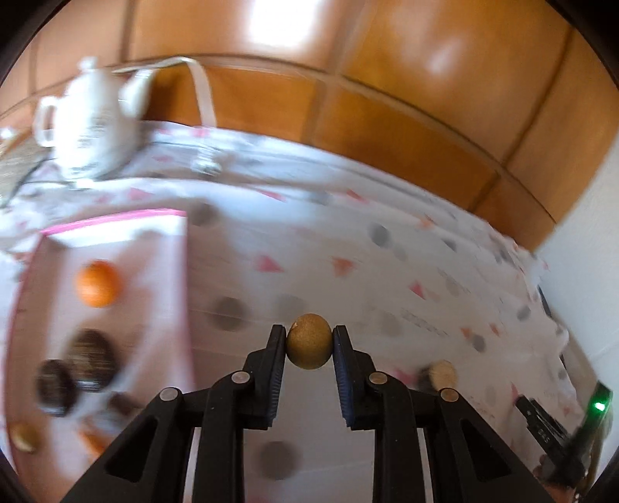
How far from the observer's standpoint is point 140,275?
0.173 meters

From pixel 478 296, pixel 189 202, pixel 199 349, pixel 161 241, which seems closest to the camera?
pixel 199 349

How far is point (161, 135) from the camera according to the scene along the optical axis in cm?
29.8

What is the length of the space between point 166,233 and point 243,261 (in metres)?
0.084

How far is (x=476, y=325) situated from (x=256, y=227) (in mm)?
318

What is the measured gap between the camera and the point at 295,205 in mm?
269

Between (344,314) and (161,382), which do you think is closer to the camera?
(161,382)

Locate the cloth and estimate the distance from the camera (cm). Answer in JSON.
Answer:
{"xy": [348, 248], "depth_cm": 27.8}

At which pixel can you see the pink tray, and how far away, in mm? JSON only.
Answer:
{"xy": [112, 221], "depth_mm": 172}

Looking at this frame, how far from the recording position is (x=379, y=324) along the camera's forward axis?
225 millimetres

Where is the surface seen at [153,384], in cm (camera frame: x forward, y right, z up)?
(12.8, -10.9, -8.2)

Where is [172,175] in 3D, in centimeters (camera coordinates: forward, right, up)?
(26.7, -18.3, 12.8)

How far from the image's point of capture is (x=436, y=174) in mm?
382

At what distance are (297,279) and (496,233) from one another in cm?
52.7

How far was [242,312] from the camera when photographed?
188 mm

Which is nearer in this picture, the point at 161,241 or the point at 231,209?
the point at 161,241

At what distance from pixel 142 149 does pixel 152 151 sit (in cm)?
2.5

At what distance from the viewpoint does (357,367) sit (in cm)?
8.1

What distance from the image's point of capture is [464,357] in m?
0.227

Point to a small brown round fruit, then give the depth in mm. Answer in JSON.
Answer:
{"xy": [308, 341], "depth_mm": 101}
